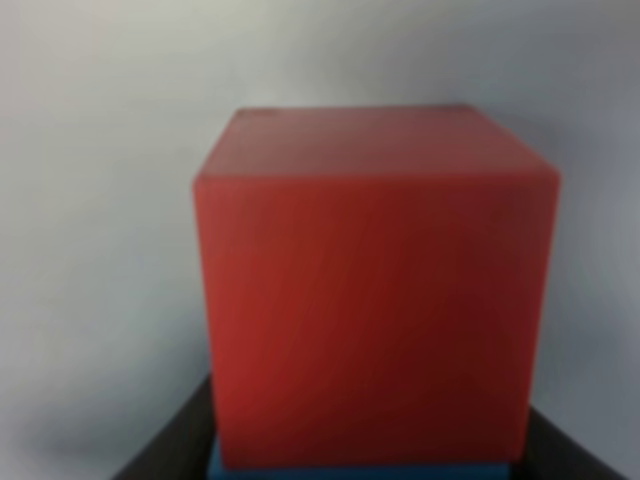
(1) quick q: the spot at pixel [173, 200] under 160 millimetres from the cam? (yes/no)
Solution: yes
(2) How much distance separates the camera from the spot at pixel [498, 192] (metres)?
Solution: 0.069
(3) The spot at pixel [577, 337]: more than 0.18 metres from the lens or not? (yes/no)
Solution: no
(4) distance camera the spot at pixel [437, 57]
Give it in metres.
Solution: 0.102
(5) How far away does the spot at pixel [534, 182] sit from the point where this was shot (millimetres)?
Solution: 69
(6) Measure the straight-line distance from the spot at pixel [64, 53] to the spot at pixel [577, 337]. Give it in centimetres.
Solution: 10.9
